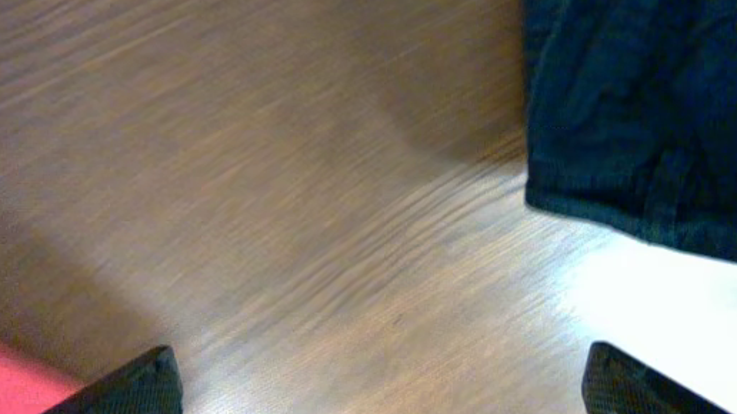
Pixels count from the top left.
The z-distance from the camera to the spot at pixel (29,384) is 21.7 cm.
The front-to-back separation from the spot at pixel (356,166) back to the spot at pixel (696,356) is 6.8 cm.
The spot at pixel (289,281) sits 25.3 cm from the camera.
